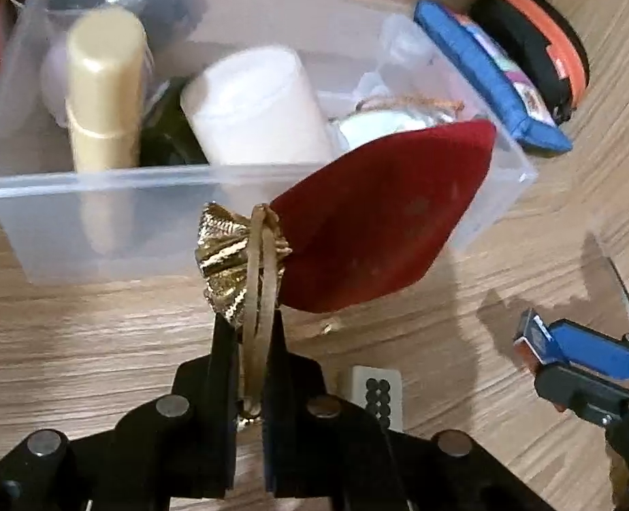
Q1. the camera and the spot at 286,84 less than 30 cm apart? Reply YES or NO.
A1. YES

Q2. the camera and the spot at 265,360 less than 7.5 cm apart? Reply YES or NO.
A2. NO

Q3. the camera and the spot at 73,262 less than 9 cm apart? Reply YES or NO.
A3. NO

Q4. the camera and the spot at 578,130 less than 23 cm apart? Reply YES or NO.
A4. NO

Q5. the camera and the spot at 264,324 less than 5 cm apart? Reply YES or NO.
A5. NO

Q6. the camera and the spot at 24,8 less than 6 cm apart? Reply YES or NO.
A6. NO

